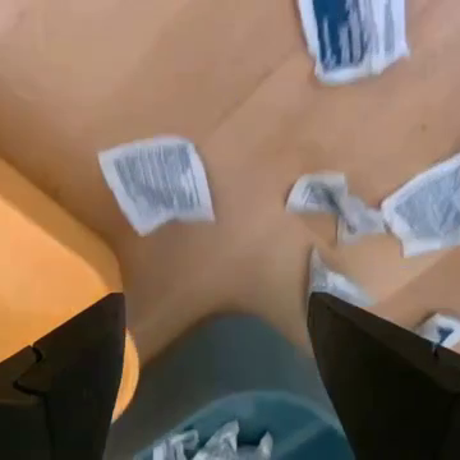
Is the small white packet at x=442, y=330 located on the left relative to the gripper in this image? (Y/N)
N
What's the remaining forward stroke to the small white packet at x=442, y=330? Report lengths in cm.
11.1cm
In this camera frame, is the small white packet at x=442, y=330 above or below where the gripper is pointing, i.e. should it move up or down?
Down
